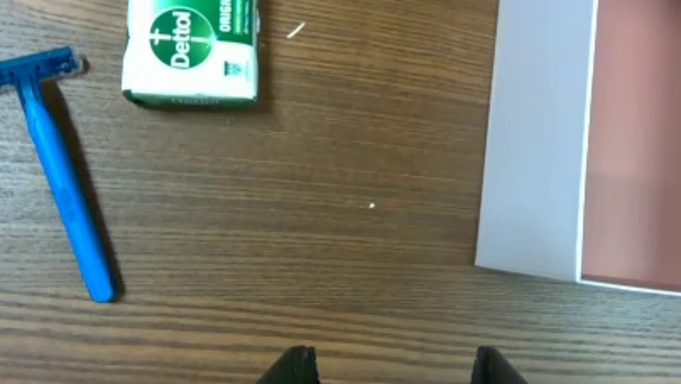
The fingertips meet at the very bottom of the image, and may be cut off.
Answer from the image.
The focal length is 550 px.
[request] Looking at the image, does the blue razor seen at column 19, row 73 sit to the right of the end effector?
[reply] no
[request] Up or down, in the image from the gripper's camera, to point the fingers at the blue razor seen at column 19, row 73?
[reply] up
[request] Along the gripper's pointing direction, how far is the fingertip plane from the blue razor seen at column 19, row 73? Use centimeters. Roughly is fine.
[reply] 16 cm
